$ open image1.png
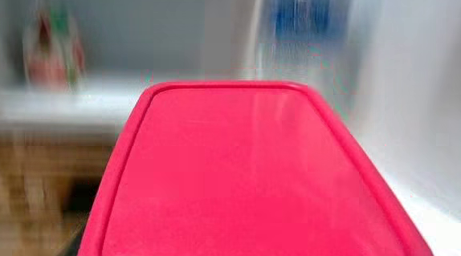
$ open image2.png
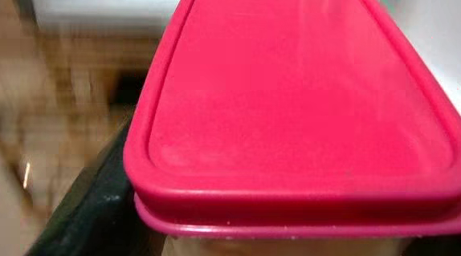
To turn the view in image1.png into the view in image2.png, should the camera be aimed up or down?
Down

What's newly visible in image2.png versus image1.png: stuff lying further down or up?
Down

